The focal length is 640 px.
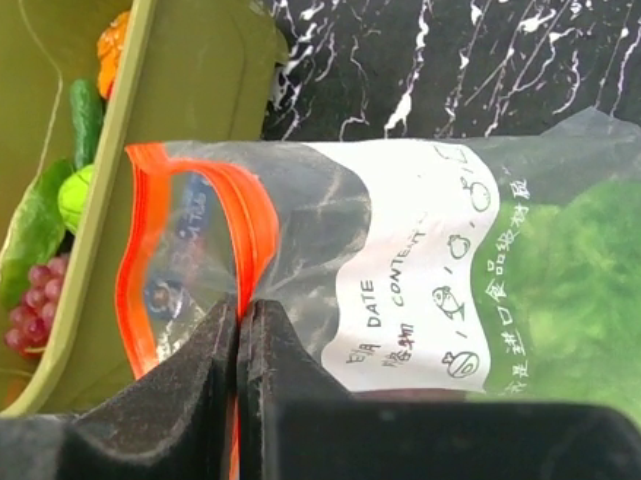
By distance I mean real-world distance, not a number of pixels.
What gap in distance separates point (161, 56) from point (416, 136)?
0.583 feet

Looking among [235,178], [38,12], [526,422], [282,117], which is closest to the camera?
[526,422]

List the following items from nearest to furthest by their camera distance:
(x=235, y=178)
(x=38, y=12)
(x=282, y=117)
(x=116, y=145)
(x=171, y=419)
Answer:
(x=171, y=419)
(x=235, y=178)
(x=116, y=145)
(x=282, y=117)
(x=38, y=12)

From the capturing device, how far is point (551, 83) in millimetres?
392

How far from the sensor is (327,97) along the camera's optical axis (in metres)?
0.49

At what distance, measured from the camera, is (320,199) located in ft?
0.52

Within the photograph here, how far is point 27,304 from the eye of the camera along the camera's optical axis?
492 millimetres

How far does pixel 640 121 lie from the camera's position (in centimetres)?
35.8

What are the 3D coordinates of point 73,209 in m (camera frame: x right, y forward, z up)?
(-0.203, 0.506, 0.025)

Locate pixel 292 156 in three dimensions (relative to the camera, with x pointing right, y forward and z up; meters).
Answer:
(-0.007, 0.162, 0.021)

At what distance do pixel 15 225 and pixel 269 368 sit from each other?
0.50 m

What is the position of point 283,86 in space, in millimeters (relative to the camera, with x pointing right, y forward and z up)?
(-31, 519, 126)

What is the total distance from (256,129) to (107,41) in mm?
224

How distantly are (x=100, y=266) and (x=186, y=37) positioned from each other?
0.525 feet

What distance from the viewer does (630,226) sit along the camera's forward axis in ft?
1.01

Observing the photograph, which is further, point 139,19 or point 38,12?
point 38,12

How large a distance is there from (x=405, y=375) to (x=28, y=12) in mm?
551

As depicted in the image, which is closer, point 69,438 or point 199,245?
point 69,438

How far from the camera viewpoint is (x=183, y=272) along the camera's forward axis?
0.20m

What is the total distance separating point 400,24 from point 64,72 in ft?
1.12

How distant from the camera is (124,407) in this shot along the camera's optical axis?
83 millimetres

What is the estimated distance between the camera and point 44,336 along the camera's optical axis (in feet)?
1.60

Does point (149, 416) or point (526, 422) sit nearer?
point (526, 422)
